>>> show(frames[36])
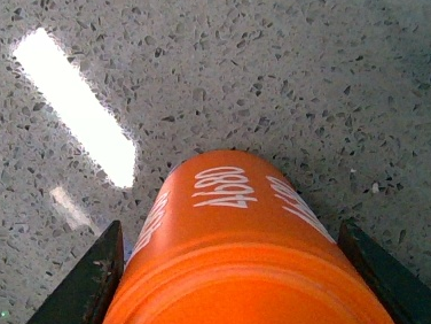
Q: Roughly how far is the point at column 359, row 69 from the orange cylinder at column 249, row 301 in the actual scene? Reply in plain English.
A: I get 9.3 cm.
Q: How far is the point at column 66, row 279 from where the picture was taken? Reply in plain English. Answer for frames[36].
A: I'd estimate 7.8 cm.
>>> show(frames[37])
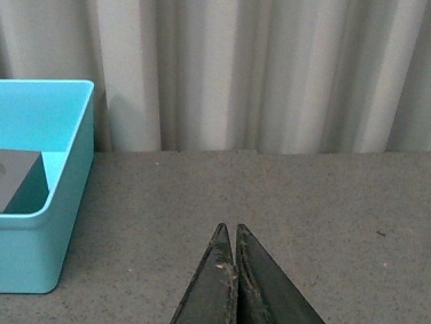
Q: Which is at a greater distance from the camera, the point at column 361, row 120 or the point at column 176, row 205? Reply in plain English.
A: The point at column 361, row 120 sits farther back.
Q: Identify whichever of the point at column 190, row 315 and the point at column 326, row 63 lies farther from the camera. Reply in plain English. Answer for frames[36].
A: Probably the point at column 326, row 63.
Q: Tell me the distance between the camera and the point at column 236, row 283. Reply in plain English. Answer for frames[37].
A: Its depth is about 8.3 cm.
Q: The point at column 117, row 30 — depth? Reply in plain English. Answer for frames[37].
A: I'd estimate 50.7 cm.
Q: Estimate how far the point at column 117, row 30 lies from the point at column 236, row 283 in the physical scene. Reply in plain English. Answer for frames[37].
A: It comes to 47.2 cm.
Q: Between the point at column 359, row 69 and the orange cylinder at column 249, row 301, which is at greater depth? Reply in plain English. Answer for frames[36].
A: Looks like the point at column 359, row 69.
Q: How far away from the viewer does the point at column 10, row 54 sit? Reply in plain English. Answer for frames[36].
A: 13.5 cm or so.
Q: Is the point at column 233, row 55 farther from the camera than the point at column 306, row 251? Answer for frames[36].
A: Yes.
